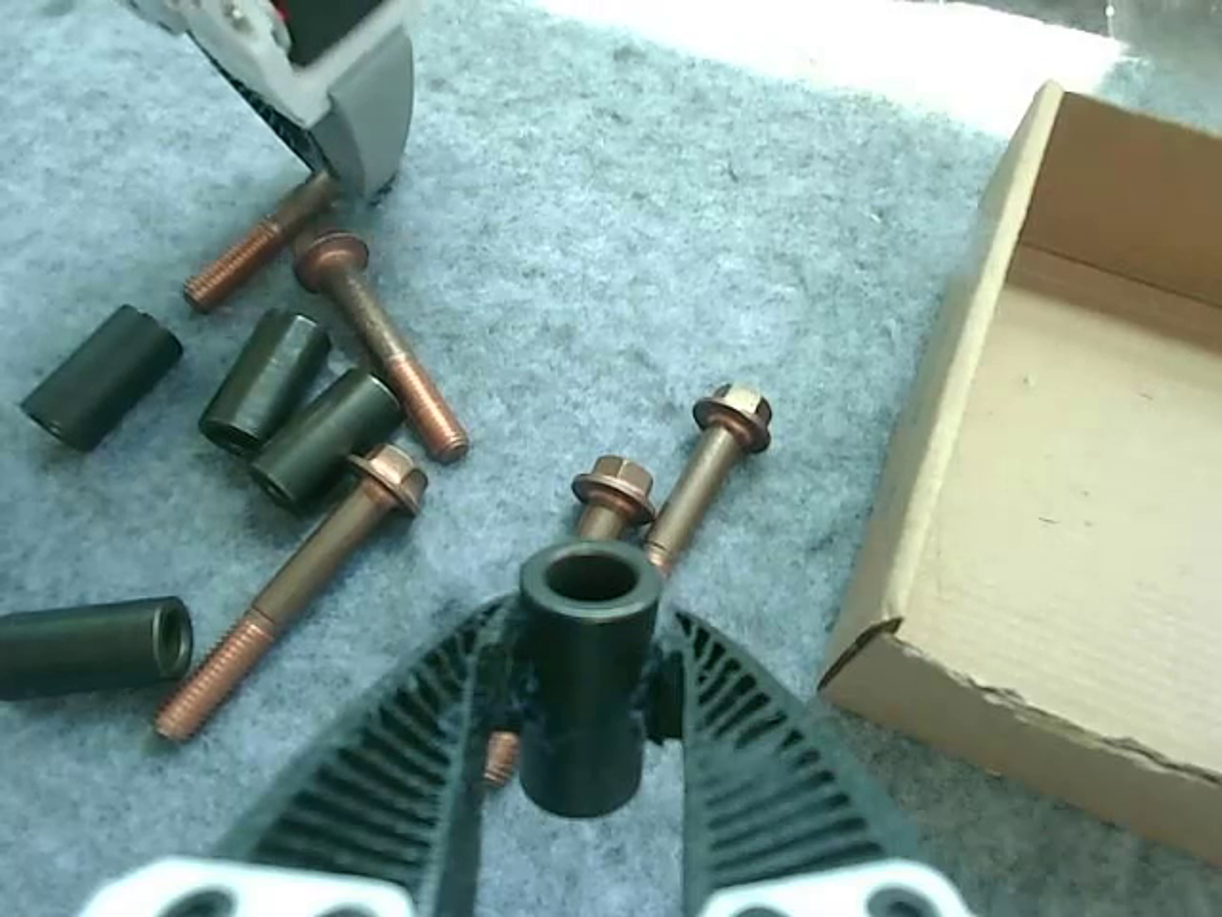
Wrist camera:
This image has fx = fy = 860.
### Let me know the length of the smooth black tubular sleeve at (121, 362). A rough figure will do.
35 millimetres.

### Distance from the cardboard box at (1028, 625) to the smooth black tubular sleeve at (121, 362)? A rough figure will do.
221 millimetres.

